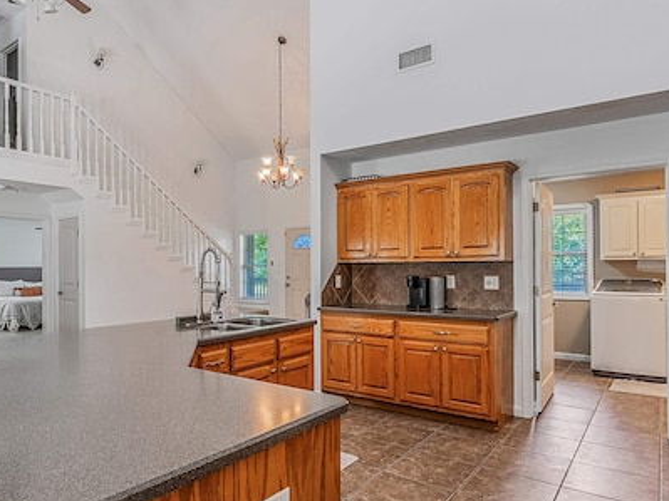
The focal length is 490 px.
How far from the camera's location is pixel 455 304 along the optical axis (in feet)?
16.1

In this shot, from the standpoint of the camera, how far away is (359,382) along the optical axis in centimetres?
463

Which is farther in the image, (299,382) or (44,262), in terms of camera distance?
(44,262)

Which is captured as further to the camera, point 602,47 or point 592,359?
point 592,359

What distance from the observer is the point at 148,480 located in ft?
2.93

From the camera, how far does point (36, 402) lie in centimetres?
137

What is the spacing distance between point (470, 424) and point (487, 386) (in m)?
0.43

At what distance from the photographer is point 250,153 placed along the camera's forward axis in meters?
9.17

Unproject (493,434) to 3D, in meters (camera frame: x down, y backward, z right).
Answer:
(1.48, -4.06, 1.25)

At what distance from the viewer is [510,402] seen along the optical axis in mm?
4534

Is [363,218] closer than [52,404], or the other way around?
[52,404]

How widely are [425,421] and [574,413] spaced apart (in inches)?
56.2

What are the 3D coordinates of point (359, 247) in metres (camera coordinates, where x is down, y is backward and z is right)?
(-0.03, -5.03, 0.23)

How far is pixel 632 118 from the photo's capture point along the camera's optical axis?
4.19 metres

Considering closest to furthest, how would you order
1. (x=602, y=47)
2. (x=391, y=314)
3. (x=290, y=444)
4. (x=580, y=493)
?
(x=290, y=444) < (x=580, y=493) < (x=602, y=47) < (x=391, y=314)

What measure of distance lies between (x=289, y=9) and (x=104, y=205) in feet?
11.5

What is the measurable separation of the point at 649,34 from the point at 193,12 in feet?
18.0

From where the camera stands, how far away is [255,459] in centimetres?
117

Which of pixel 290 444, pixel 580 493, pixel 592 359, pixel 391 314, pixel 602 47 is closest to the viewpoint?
pixel 290 444

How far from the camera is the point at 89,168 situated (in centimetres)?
628

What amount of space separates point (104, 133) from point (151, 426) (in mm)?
6270

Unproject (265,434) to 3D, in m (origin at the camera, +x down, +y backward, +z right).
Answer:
(0.45, -1.17, -0.17)

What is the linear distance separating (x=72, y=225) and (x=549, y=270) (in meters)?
5.82
